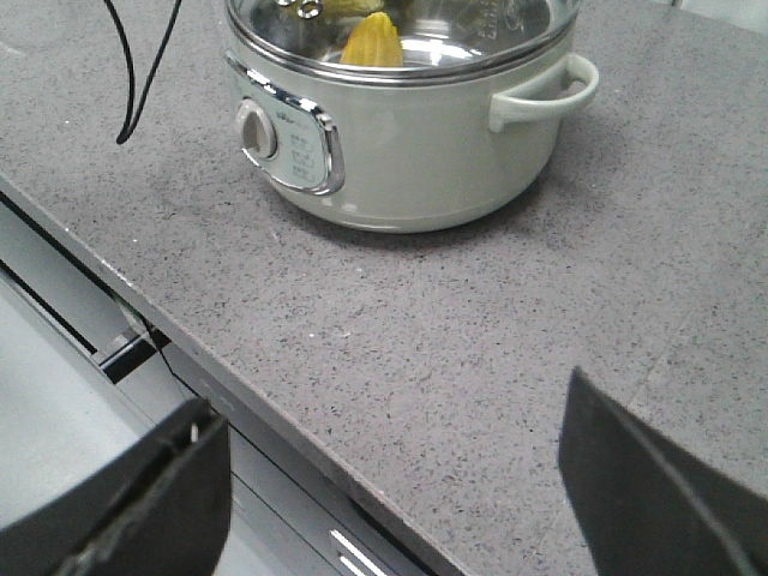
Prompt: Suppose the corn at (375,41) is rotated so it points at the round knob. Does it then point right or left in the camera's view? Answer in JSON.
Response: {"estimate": "left"}

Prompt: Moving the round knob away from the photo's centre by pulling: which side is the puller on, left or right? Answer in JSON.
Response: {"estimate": "left"}

